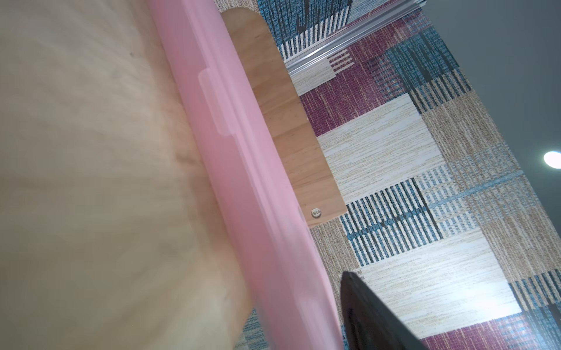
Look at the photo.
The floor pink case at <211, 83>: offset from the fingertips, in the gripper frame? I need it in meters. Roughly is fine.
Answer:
0.02 meters left, 0.08 meters up and 0.01 meters forward
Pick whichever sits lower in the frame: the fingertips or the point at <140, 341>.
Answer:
the point at <140, 341>
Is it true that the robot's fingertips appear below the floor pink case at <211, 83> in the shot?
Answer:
yes
